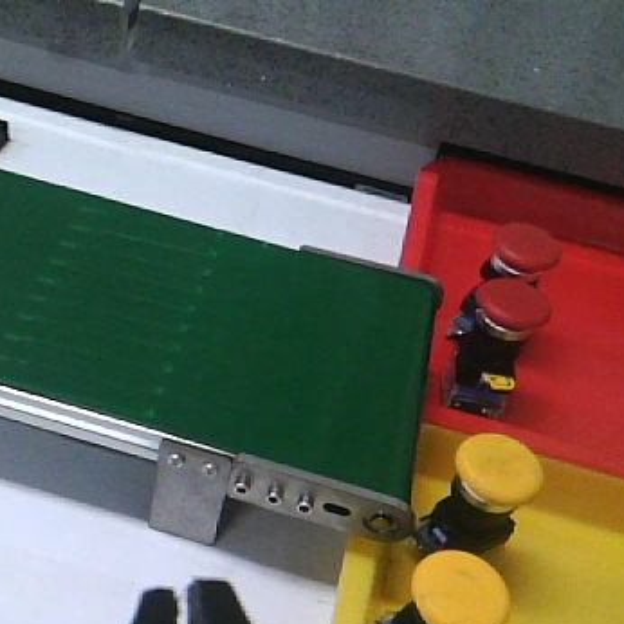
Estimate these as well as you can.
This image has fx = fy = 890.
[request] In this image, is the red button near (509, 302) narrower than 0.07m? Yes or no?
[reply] yes
